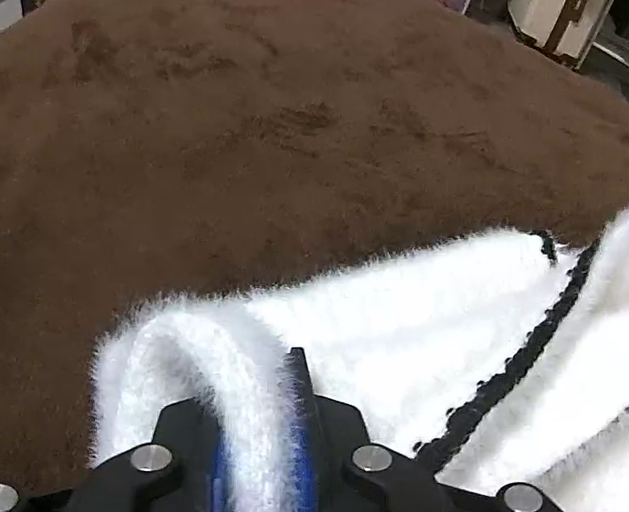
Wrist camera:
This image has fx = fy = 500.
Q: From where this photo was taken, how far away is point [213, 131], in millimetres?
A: 208 millimetres
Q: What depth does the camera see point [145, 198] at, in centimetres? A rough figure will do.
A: 18 centimetres
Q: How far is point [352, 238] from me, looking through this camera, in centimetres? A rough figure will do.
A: 19 centimetres
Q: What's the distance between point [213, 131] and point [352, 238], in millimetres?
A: 77 millimetres
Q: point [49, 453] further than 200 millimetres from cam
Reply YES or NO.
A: NO
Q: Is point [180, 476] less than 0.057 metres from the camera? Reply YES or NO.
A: NO
